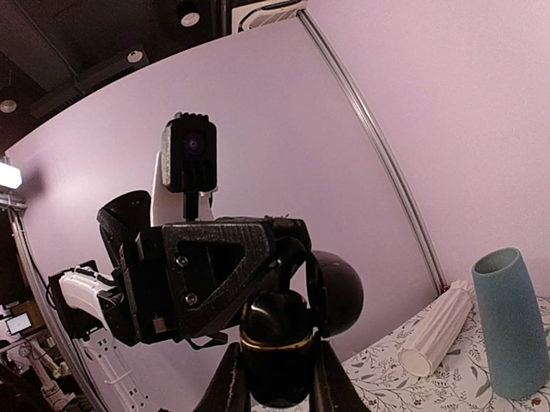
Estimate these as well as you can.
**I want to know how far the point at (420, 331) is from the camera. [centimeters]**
46.1 centimeters

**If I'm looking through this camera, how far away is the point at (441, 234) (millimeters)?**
695 millimeters

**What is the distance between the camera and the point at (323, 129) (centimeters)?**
76.4 centimeters

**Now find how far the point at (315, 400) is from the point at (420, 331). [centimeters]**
50.7 centimeters

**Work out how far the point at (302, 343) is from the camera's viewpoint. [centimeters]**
7.6 centimeters

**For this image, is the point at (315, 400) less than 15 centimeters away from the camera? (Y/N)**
Y

